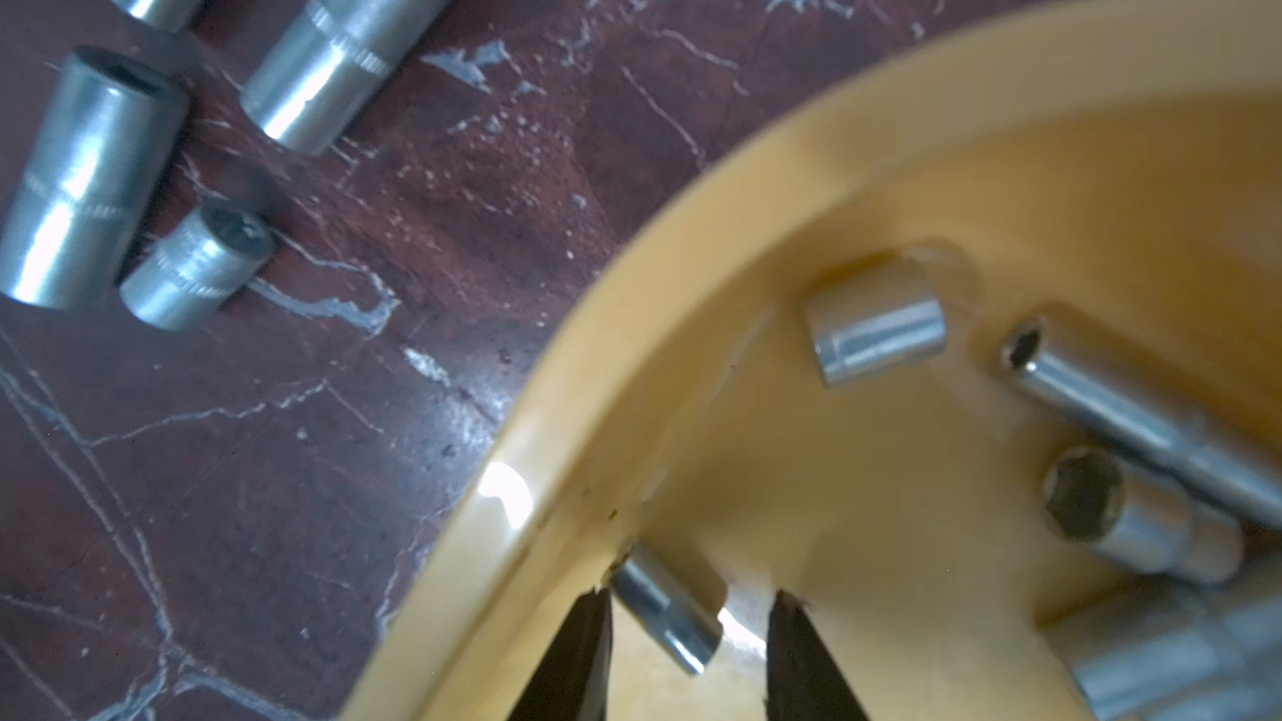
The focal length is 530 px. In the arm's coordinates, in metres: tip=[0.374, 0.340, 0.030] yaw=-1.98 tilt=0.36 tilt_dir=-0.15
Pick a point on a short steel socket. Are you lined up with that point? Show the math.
Short steel socket: pixel (667, 619)
Spot straight below the gripper: (688, 600)
Gap right in the picture ≈ -0.004 m
Gap up in the picture ≈ -0.003 m
Picture right, in the arm's axes = (cos(yaw), sin(yaw)) = (cos(-1.98), sin(-1.98)) = (-0.398, -0.917)
Picture up, in the arm's axes = (-sin(yaw), cos(yaw)) = (0.917, -0.398)
Move = gap right × picture right + gap up × picture up = -0.004 × (-0.398, -0.917) + (-0.003) × (0.917, -0.398) = (-0.001, 0.005) m
Target = tip + move = (0.374, 0.340) + (-0.001, 0.005) = (0.373, 0.345) m
Length of the move = √((-0.001)² + 0.005²) = 0.005 m
Lined up (within 0.02 m)? 0.005 < 0.02, so yes
